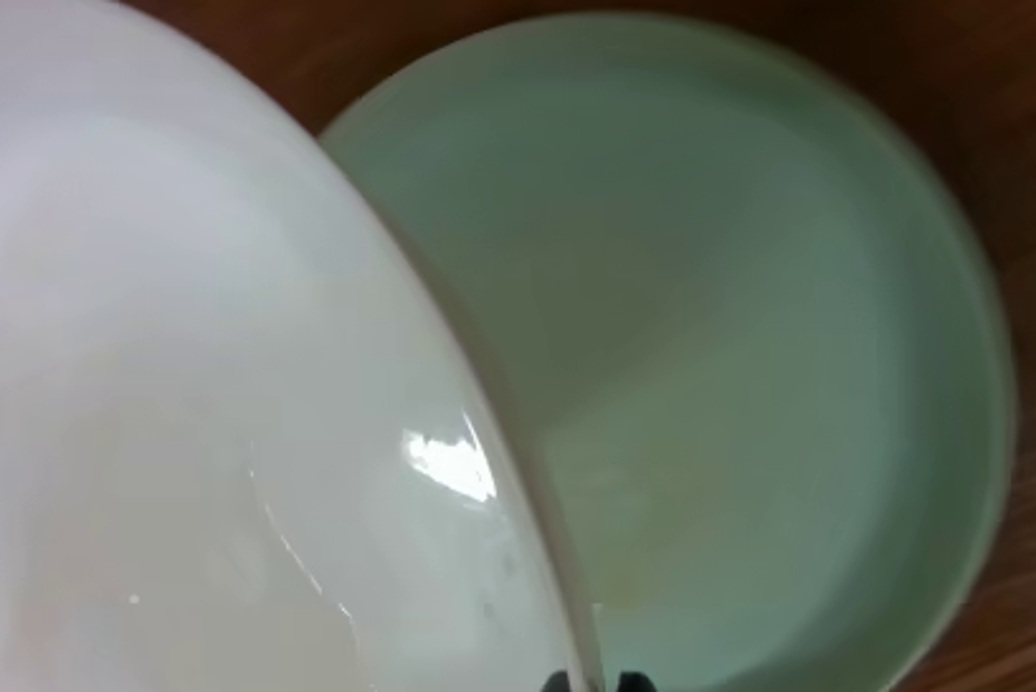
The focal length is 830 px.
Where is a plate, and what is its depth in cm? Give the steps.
Pixel: (687, 231)
Edges: (555, 18), (906, 667)
Apparent size = √((906 − 555)² + (667 − 18)²) = 738 px
True size ≈ 18.1 cm
Depth = focal length × true size ÷ apparent size = 830 × 18.1 ÷ 738 = 20.4 cm
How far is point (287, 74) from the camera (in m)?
0.217
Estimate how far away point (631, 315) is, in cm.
21.0
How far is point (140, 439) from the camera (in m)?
0.123
